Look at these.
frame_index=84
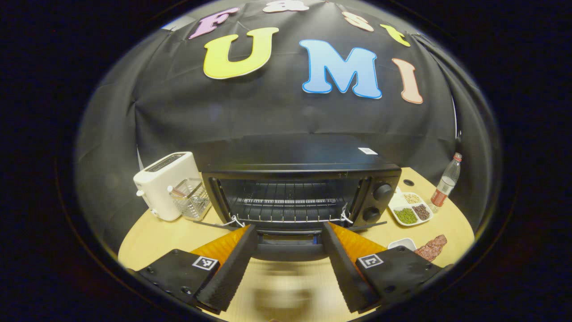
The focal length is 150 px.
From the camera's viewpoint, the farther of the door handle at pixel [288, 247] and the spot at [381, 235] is the spot at [381, 235].
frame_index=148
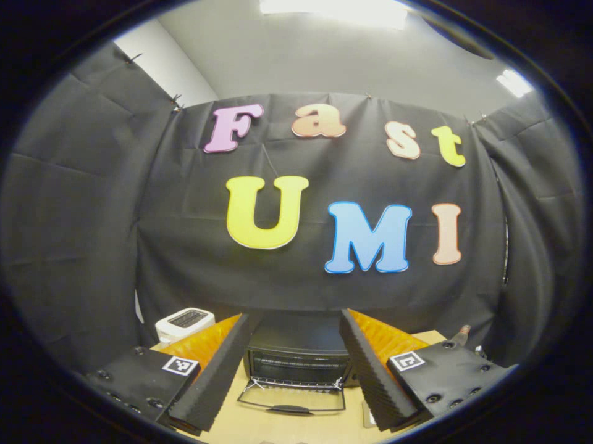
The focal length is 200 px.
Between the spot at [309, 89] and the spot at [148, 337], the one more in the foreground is the spot at [148, 337].
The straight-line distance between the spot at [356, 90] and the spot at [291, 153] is 195cm.
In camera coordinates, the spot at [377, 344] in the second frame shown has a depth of 9cm.
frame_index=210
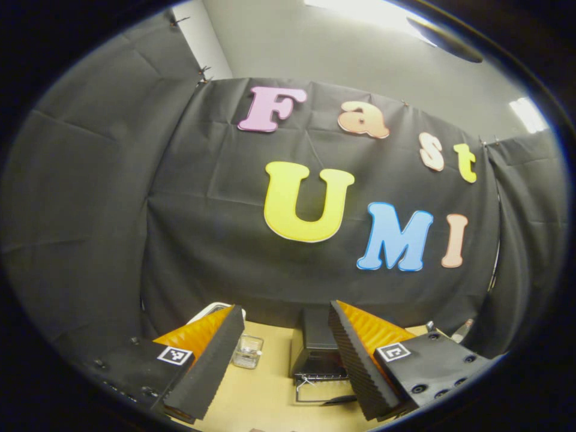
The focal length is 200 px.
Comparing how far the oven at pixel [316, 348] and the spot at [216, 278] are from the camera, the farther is the spot at [216, 278].
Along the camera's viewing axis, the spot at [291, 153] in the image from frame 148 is 83cm out.
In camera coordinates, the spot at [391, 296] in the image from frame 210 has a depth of 71cm.
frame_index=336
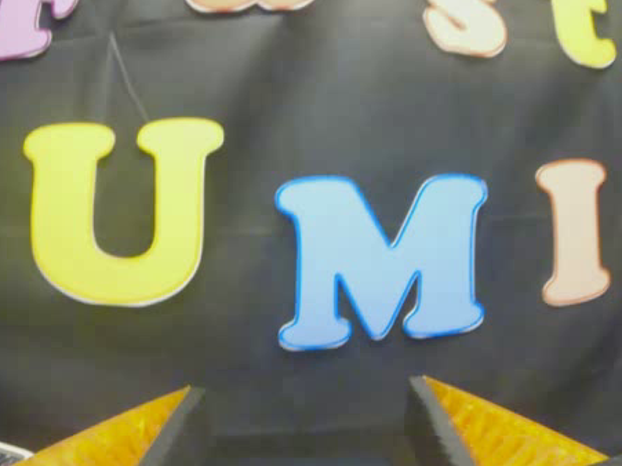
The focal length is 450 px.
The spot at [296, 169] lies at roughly 56cm from the camera.
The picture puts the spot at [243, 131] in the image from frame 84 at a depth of 52cm.
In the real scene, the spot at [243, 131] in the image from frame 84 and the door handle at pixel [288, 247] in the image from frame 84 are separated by 49cm, point to point.
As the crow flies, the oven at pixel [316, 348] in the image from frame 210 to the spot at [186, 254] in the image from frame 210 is 65cm.
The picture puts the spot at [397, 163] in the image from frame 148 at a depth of 78cm.
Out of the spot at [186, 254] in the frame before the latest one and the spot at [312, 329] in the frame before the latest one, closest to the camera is the spot at [312, 329] in the frame before the latest one.
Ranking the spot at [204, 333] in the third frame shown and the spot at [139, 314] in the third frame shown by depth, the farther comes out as the spot at [139, 314] in the third frame shown.
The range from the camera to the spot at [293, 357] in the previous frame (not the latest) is 43cm.
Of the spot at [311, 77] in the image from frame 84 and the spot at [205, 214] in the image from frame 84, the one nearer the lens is the spot at [205, 214] in the image from frame 84.
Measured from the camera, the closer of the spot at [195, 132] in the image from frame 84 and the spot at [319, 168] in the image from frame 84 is the spot at [319, 168] in the image from frame 84.
